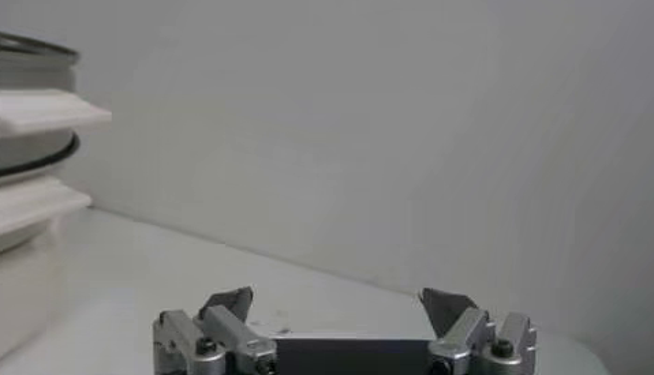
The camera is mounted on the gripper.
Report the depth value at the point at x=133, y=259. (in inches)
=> 19.6
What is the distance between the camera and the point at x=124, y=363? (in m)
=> 0.343
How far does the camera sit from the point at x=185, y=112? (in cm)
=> 55.9
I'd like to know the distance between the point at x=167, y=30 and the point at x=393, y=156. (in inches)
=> 12.5
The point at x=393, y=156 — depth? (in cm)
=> 52.5
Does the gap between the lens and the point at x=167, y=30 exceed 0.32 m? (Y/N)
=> Y
